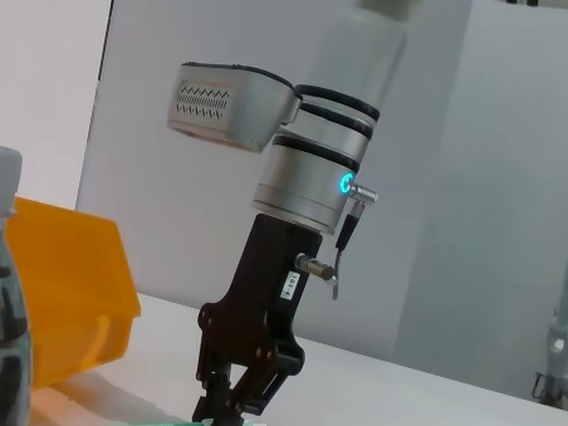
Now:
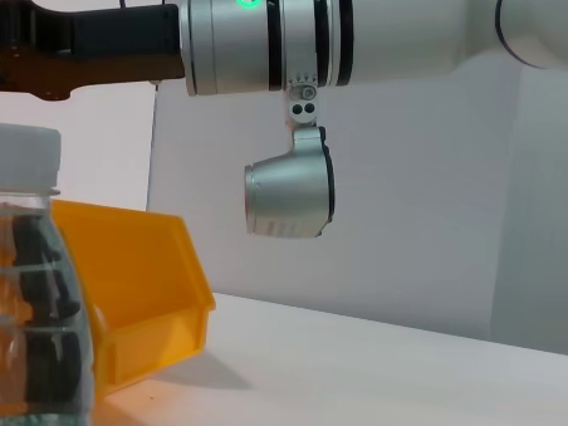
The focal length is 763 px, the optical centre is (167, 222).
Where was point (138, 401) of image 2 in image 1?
[56, 402]
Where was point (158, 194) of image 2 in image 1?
[91, 191]
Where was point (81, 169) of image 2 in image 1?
hidden
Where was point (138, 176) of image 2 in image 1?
[72, 171]
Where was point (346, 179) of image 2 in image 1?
hidden
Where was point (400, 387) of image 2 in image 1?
[308, 404]
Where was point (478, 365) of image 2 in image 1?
[381, 386]
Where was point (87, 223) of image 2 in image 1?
[19, 218]
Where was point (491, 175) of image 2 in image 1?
[410, 206]
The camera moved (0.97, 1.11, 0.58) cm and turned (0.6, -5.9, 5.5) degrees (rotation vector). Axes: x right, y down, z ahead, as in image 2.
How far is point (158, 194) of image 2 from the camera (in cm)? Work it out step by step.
Match in image 1: (91, 191)
Lens distortion: small
Without the rotation = (91, 191) rotated by (-0.6, 5.9, -5.5) degrees = (167, 203)
Disparity in x = 167 − 158 = 9 px, too small to triangulate
Depth by eye ≈ 92.2 cm
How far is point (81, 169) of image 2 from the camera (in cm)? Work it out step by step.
Match in image 1: hidden, so can't triangulate
Depth by eye ≈ 79.6 cm
